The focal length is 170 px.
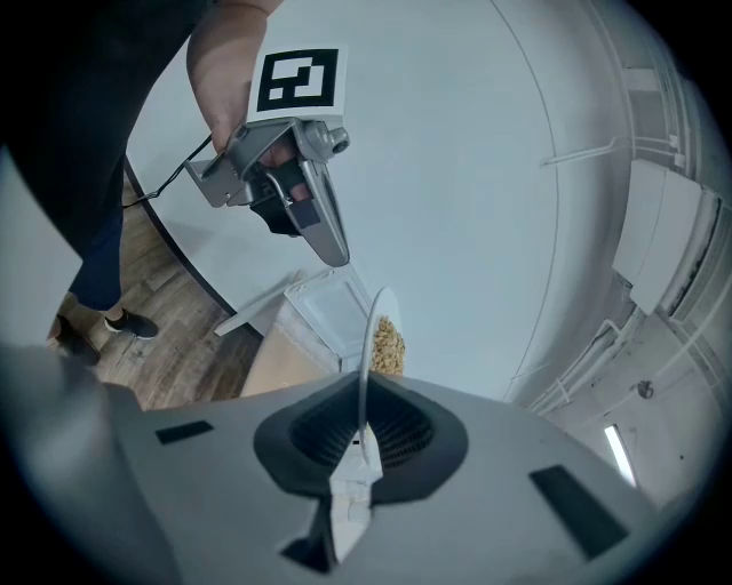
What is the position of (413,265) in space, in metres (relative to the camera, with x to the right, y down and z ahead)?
(0.232, -0.118, 0.835)

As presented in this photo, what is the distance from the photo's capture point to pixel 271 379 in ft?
1.216

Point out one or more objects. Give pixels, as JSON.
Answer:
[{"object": "food", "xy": [389, 343]}]

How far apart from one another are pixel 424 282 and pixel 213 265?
1.181 m

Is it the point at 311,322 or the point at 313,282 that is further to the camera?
the point at 311,322

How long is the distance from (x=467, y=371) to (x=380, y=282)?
4.797ft

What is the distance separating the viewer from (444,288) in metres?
0.917

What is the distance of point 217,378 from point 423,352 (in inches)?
54.00

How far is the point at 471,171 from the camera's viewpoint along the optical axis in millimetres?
606

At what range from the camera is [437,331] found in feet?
3.673

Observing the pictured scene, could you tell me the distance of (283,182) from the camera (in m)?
0.128

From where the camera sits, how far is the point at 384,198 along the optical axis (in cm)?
67.1

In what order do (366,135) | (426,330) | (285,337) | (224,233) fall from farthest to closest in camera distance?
(426,330), (224,233), (366,135), (285,337)

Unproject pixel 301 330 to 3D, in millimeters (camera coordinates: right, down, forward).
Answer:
(-214, 136, 540)

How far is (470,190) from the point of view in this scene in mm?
648

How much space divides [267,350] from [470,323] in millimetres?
1216

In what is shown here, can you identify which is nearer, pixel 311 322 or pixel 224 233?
pixel 311 322

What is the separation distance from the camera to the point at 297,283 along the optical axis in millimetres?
514
